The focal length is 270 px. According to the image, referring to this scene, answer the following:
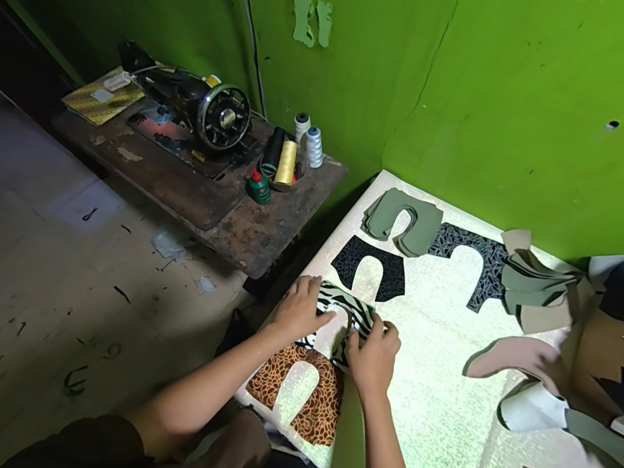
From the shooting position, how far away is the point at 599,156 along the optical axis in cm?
40.8

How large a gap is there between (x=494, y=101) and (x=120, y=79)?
0.788m

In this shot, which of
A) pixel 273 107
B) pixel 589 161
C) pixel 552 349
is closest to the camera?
pixel 589 161

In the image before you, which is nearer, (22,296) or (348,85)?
(348,85)

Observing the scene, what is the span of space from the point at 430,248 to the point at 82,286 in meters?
1.572

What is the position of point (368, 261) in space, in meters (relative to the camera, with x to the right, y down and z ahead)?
(0.126, 0.062, 0.603)

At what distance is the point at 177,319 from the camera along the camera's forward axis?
1.247 meters

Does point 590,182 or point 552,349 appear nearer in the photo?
point 590,182

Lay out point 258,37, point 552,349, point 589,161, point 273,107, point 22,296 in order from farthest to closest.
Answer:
1. point 22,296
2. point 273,107
3. point 258,37
4. point 552,349
5. point 589,161

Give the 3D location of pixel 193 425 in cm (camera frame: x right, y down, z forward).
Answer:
(-14.8, 24.0, 33.8)

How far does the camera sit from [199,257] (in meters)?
1.373

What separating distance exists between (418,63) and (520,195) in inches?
12.78

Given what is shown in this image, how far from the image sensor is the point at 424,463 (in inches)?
17.44

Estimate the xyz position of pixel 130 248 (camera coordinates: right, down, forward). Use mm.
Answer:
(-953, 75, 1411)

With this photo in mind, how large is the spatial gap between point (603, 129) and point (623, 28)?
12.8 cm

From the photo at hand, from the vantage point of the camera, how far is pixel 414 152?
2.004 feet

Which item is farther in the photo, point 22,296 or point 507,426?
point 22,296

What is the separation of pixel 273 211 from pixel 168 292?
3.054 ft

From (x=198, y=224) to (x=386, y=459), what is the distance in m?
0.555

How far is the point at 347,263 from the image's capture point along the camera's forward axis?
59.7 cm

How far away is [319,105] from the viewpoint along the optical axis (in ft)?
2.292

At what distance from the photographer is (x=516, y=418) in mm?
445

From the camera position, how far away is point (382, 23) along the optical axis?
0.460m
